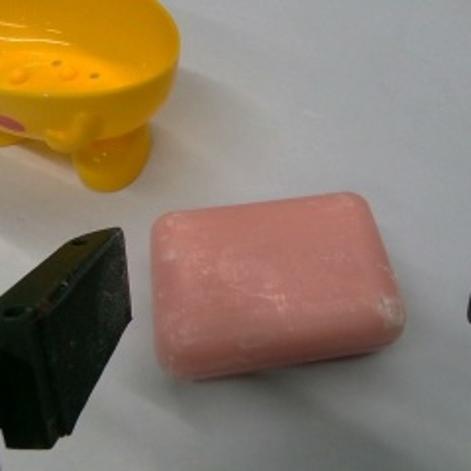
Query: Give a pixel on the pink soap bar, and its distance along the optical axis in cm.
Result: <275, 285>, 13.1 centimeters
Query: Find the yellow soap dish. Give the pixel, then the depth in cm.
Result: <34, 73>, 18.2 centimeters
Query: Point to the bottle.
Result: I can't see the bottle here.
